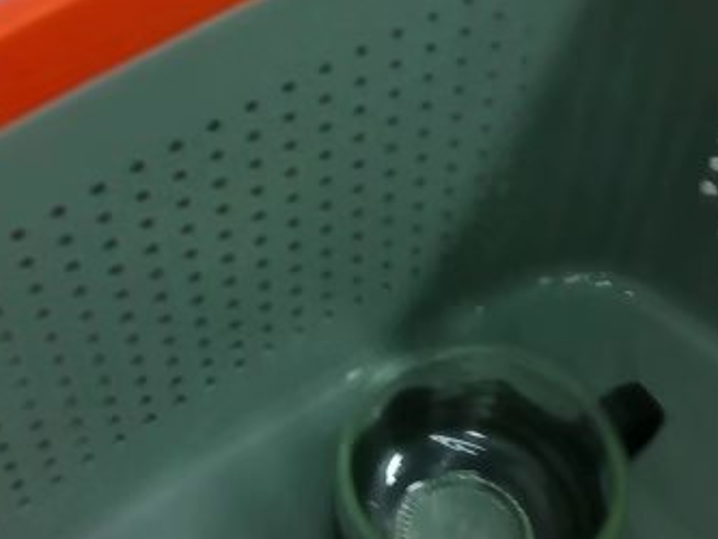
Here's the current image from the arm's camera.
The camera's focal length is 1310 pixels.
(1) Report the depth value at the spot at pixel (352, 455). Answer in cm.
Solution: Roughly 35.2 centimeters.
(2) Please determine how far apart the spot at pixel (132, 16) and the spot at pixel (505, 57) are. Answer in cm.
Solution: Roughly 12.1 centimeters.
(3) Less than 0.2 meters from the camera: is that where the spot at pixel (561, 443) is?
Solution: No.
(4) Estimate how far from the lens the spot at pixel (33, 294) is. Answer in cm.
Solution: Roughly 28.2 centimeters.
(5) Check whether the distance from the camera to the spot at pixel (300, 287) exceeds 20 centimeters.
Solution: Yes.
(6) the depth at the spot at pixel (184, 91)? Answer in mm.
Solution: Roughly 269 millimeters.
